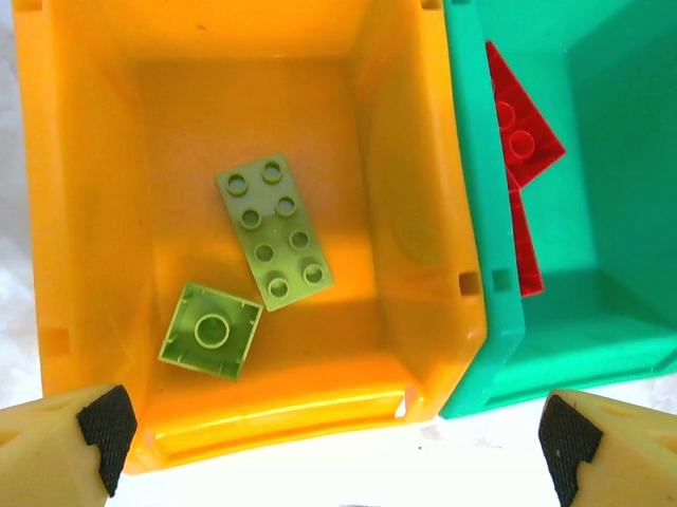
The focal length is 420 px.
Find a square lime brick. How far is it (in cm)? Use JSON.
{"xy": [209, 330], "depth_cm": 16.4}
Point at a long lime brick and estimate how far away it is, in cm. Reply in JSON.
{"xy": [275, 230], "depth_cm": 18.0}
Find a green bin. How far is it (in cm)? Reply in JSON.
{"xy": [476, 190], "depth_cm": 12.6}
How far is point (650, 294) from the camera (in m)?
0.184
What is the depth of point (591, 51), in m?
0.201
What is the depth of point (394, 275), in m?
0.172
